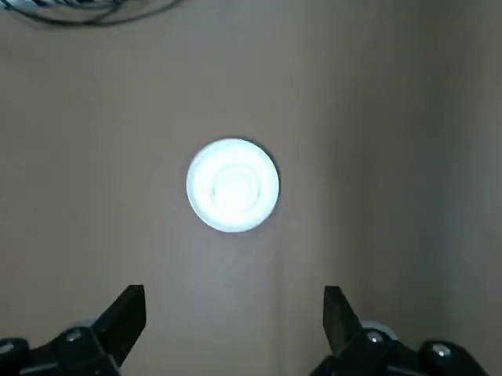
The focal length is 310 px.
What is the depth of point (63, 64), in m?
0.642
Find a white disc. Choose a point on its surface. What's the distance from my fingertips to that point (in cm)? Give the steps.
Where the fingertips would meet: pixel (236, 290), depth: about 15.6 cm
White disc: pixel (232, 178), depth: about 62.1 cm
Forward = object depth - fingertip depth = 62.1 - 15.6 = 46.5 cm
Right of the fingertips: about -3.2 cm
Down from the fingertips: about -7.9 cm
Straight-line distance = sqrt(forward^2 + right^2 + down^2) = sqrt(46.5^2 + (-3.2)^2 + (-7.9)^2) = 47.3 cm
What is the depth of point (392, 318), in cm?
61.4
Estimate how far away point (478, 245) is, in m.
0.593
